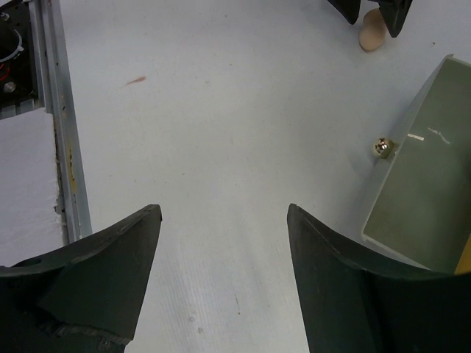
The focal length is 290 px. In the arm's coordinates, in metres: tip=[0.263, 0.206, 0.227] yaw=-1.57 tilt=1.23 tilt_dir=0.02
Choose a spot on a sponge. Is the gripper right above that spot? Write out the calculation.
Sponge: pixel (373, 34)
Going straight down, the gripper lands at: (241, 253)
Offset right in the image ≈ 0.183 m
Offset up in the image ≈ 0.289 m
Image right, in the arm's axes = (cos(yaw), sin(yaw)) = (cos(-1.57), sin(-1.57)) = (0.001, -1.000)
Image up, in the arm's axes = (-sin(yaw), cos(yaw)) = (1.000, 0.001)
Move = offset right * image right + offset up * image up = 0.183 * (0.001, -1.000) + 0.289 * (1.000, 0.001) = (0.289, -0.183) m
Target = tip + move = (0.263, 0.206) + (0.289, -0.183) = (0.552, 0.023) m
Distance to move = sqrt(0.289^2 + (-0.183)^2) = 0.342 m
Lined up (within 0.02 m)? 0.342 >= 0.02, so no
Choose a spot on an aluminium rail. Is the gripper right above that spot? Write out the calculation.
Aluminium rail: pixel (62, 147)
Going straight down, the gripper lands at: (241, 253)
Offset right in the image ≈ -0.260 m
Offset up in the image ≈ 0.150 m
Image right, in the arm's axes = (cos(yaw), sin(yaw)) = (cos(-1.57), sin(-1.57)) = (0.001, -1.000)
Image up, in the arm's axes = (-sin(yaw), cos(yaw)) = (1.000, 0.001)
Move = offset right * image right + offset up * image up = -0.260 * (0.001, -1.000) + 0.150 * (1.000, 0.001) = (0.150, 0.260) m
Target = tip + move = (0.263, 0.206) + (0.150, 0.260) = (0.413, 0.466) m
Distance to move = sqrt(0.150^2 + 0.260^2) = 0.300 m
Lined up (within 0.02 m)? 0.300 >= 0.02, so no
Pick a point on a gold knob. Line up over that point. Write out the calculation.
Gold knob: pixel (380, 146)
Going straight down, the gripper lands at: (241, 253)
Offset right in the image ≈ 0.152 m
Offset up in the image ≈ 0.105 m
Image right, in the arm's axes = (cos(yaw), sin(yaw)) = (cos(-1.57), sin(-1.57)) = (0.001, -1.000)
Image up, in the arm's axes = (-sin(yaw), cos(yaw)) = (1.000, 0.001)
Move = offset right * image right + offset up * image up = 0.152 * (0.001, -1.000) + 0.105 * (1.000, 0.001) = (0.105, -0.152) m
Target = tip + move = (0.263, 0.206) + (0.105, -0.152) = (0.368, 0.054) m
Distance to move = sqrt(0.105^2 + (-0.152)^2) = 0.185 m
Lined up before the move (within 0.02 m)? 0.185 >= 0.02, so no
